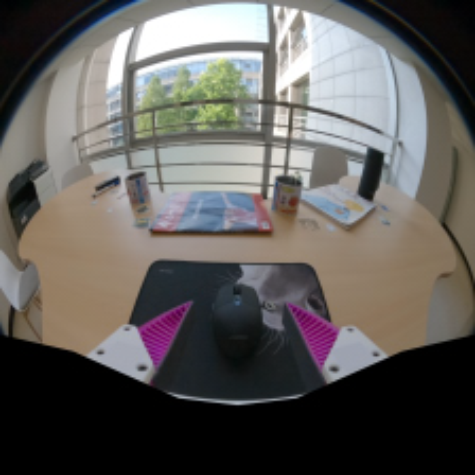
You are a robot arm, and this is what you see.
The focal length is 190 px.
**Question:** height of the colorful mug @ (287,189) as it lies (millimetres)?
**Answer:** 82mm.

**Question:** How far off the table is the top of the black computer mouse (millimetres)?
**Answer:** 43mm.

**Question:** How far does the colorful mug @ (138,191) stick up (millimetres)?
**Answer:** 81mm.

